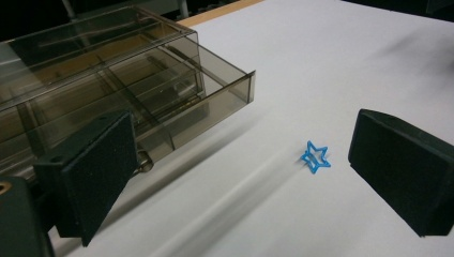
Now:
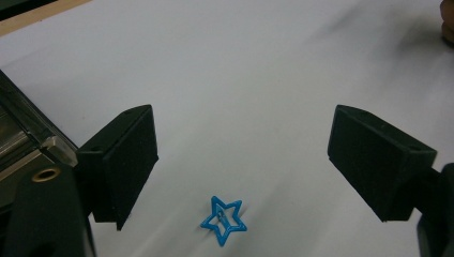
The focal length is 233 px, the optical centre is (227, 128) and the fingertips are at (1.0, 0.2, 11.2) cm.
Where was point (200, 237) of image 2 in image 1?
[299, 167]
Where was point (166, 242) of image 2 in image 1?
[275, 166]
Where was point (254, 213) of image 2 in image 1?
[335, 158]
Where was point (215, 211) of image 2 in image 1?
[309, 151]
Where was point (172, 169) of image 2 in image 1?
[280, 121]
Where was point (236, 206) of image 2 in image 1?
[323, 150]
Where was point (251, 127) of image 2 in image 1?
[329, 109]
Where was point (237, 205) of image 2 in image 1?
[324, 149]
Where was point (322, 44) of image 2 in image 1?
[381, 61]
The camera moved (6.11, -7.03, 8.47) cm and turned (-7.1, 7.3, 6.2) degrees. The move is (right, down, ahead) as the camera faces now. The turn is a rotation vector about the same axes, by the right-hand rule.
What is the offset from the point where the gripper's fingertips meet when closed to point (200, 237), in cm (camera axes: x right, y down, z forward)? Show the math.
In image 1: (299, 167)
Lens distortion: small
With the camera's turn undone = (299, 167) rotated by (7.1, -7.3, -6.2) degrees = (269, 131)
Disparity in y = 131 - 237 = -106 px
Pixels from centre = 131 - 128 = 3 px
Depth = (focal length * move down - pixels from centre * move ahead) / disparity = (233 * (-7.03) - 3 * 8.47) / (-106) = (-1637.99 - 25.41) / (-106) = -1663.4 / (-106) = 15.7 cm
Right of the camera = (x - centre x) * depth / focal length = (200 - 227) * 15.7 / 233 = -1.8 cm
Down from the camera = (y - centre y) * depth / focal length = (237 - 128) * 15.7 / 233 = 7.3 cm
Offset = (right, down, depth) - fingertips = (-1.8, 7.3, 15.7) - (1.0, 0.2, 11.2) = (-2.8, 7.1, 4.5) cm
Between the fingers? no
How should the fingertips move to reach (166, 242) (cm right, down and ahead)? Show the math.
In image 1: (275, 166)
Lens distortion: small
With the camera's turn undone = (275, 166) rotated by (7.1, -7.3, -6.2) degrees = (246, 133)
Disparity in y = 133 - 242 = -109 px
Pixels from centre = 133 - 128 = 5 px
Depth = (focal length * move down - pixels from centre * move ahead) / disparity = (233 * (-7.03) - 5 * 8.47) / (-109) = (-1637.99 - 42.35) / (-109) = -1680.34 / (-109) = 15.4 cm
Right of the camera = (x - centre x) * depth / focal length = (166 - 227) * 15.4 / 233 = -4.0 cm
Down from the camera = (y - centre y) * depth / focal length = (242 - 128) * 15.4 / 233 = 7.5 cm
Offset = (right, down, depth) - fingertips = (-4.0, 7.5, 15.4) - (1.0, 0.2, 11.2) = (-5.0, 7.3, 4.2) cm
Between the fingers? no
